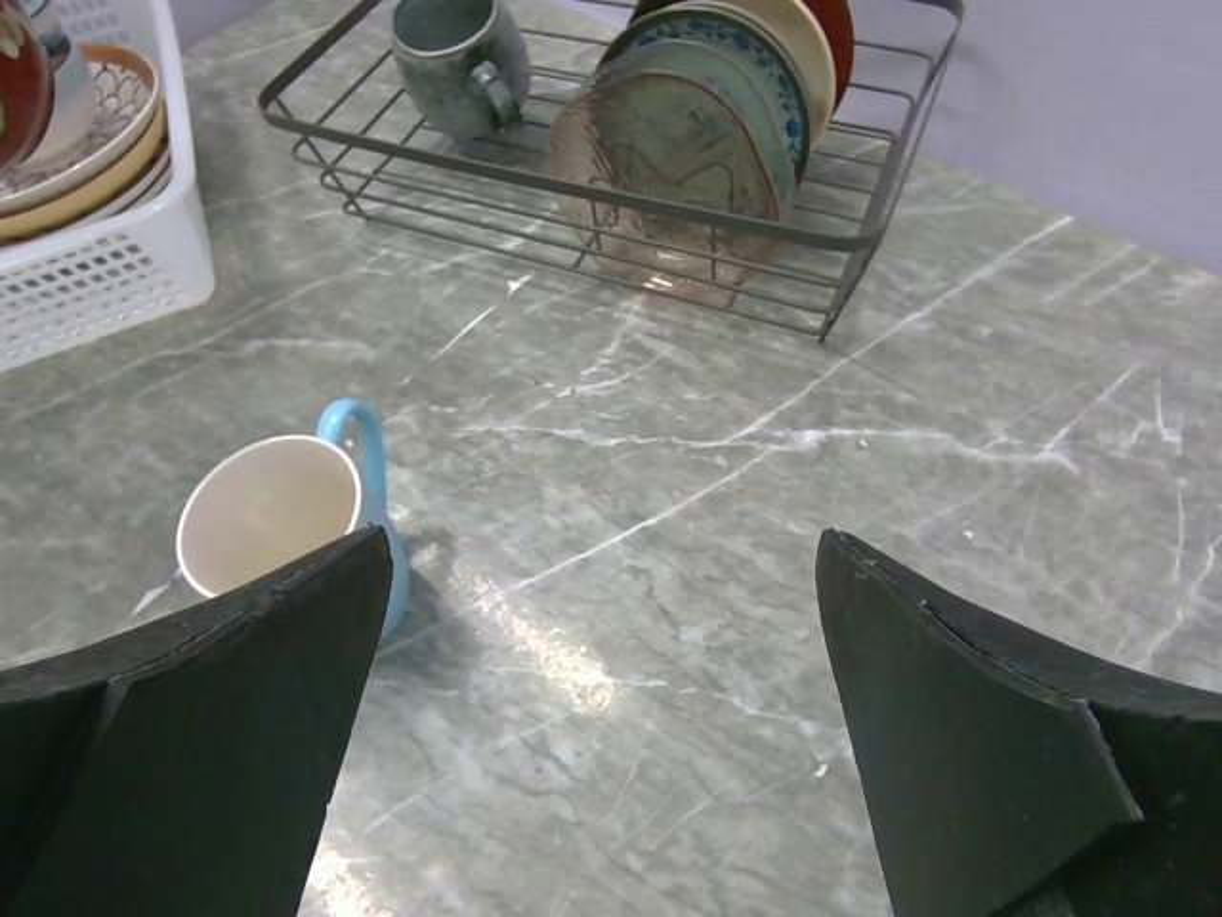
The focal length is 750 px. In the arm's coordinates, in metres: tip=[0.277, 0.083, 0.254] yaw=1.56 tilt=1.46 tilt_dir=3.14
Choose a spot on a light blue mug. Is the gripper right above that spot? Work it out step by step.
Light blue mug: at (287, 495)
Where the gripper would land: (655, 779)
Error right in the picture ≈ -0.174 m
Error up in the picture ≈ 0.116 m
Picture right, in the arm's axes = (cos(yaw), sin(yaw)) = (cos(1.56), sin(1.56)) = (0.011, 1.000)
Picture up, in the arm's axes = (-sin(yaw), cos(yaw)) = (-1.000, 0.011)
Move = error right × picture right + error up × picture up = -0.174 × (0.011, 1.000) + 0.116 × (-1.000, 0.011) = (-0.118, -0.173) m
Target = tip + move = (0.277, 0.083) + (-0.118, -0.173) = (0.159, -0.090) m
Length of the move = √((-0.118)² + (-0.173)²) = 0.209 m
Lined up (within 0.02 m)? 0.209 ≥ 0.02, so no
